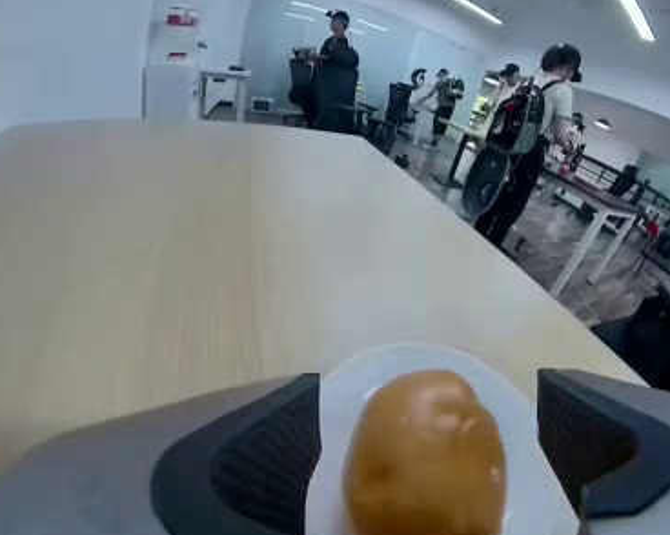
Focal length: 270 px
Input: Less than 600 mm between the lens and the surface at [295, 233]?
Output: Yep
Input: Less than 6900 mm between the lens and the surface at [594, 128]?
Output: Yep
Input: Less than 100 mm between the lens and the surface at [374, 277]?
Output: Nope
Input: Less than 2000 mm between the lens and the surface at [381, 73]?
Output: Nope
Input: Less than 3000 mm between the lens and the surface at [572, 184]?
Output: Yep
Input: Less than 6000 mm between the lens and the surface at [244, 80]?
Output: Yep
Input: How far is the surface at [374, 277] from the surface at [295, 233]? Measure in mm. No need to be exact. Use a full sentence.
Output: From the surface at [374, 277] to the surface at [295, 233] it is 104 mm.
